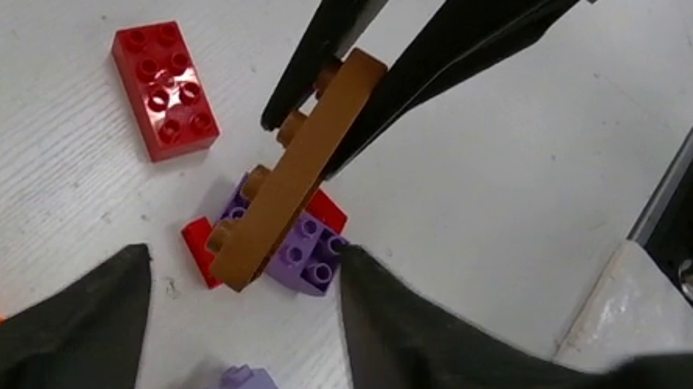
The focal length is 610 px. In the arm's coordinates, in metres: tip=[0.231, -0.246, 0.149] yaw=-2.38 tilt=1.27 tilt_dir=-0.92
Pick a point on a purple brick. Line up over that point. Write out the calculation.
Purple brick: pixel (302, 249)
Where the gripper would land: (240, 257)
Offset right in the picture ~ 0.067 m
Offset up in the picture ~ 0.038 m
Picture right, in the arm's axes = (cos(yaw), sin(yaw)) = (cos(-2.38), sin(-2.38)) = (-0.724, -0.690)
Picture up, in the arm's axes = (-sin(yaw), cos(yaw)) = (0.690, -0.724)
Move = offset right * picture right + offset up * picture up = 0.067 * (-0.724, -0.690) + 0.038 * (0.690, -0.724) = (-0.022, -0.074) m
Goal = tip + move = (0.231, -0.246) + (-0.022, -0.074) = (0.209, -0.320) m
Distance to move = sqrt((-0.022)**2 + (-0.074)**2) = 0.077 m
Lined up before the move (within 0.02 m)? 0.077 >= 0.02, so no
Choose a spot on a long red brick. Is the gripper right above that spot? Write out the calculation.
Long red brick: pixel (165, 91)
Where the gripper would land: (240, 257)
Offset right in the picture ~ -0.003 m
Offset up in the picture ~ 0.107 m
Picture right, in the arm's axes = (cos(yaw), sin(yaw)) = (cos(-2.38), sin(-2.38)) = (-0.724, -0.690)
Picture up, in the arm's axes = (-sin(yaw), cos(yaw)) = (0.690, -0.724)
Move = offset right * picture right + offset up * picture up = -0.003 * (-0.724, -0.690) + 0.107 * (0.690, -0.724) = (0.076, -0.075) m
Goal = tip + move = (0.231, -0.246) + (0.076, -0.075) = (0.307, -0.321) m
Distance to move = sqrt(0.076**2 + (-0.075)**2) = 0.107 m
Lined up (within 0.02 m)? 0.107 >= 0.02, so no
